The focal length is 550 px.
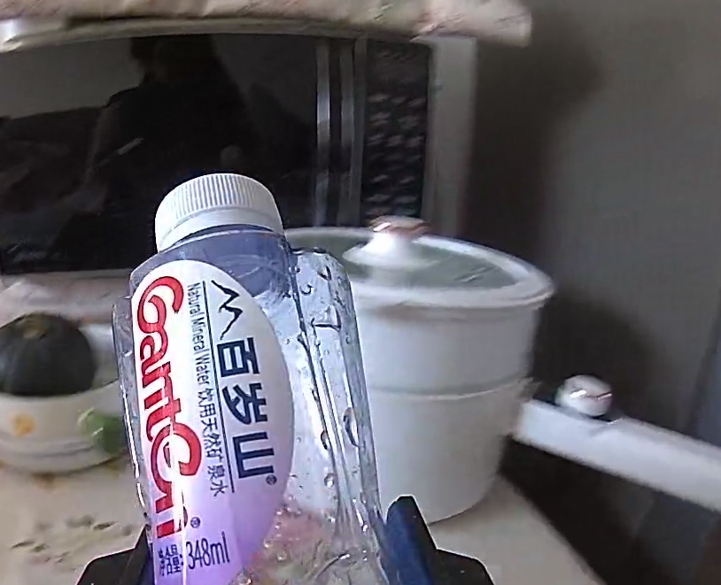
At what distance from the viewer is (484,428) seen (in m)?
0.360

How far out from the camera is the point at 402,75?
1.702ft

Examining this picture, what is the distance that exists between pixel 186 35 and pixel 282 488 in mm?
494

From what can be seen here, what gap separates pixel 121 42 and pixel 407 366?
15.97 inches

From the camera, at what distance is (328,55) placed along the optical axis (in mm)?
500

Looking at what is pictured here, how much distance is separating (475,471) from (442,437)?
0.184ft

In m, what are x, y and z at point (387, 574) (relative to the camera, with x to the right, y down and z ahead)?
(0.006, 0.054, 0.095)

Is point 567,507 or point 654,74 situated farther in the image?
point 567,507

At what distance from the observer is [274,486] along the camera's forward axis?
9.2cm

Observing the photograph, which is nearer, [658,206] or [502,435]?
[502,435]

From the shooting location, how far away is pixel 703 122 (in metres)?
0.386

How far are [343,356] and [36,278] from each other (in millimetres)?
521

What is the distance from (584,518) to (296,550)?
1.799 feet

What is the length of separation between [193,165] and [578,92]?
430mm

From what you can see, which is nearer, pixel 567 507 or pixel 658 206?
pixel 658 206

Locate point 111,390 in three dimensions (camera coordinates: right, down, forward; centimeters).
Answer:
(-19.2, 7.3, 38.5)

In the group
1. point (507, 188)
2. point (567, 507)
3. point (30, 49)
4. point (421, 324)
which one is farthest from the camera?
point (507, 188)

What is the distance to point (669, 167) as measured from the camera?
0.435 m

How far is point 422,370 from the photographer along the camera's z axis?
12.81 inches

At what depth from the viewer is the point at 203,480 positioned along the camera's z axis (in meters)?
0.091

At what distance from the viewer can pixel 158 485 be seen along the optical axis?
0.091 meters

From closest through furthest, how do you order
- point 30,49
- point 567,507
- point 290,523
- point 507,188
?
point 290,523 → point 30,49 → point 567,507 → point 507,188

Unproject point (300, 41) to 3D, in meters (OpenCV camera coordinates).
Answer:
(-0.051, -0.247, 0.491)
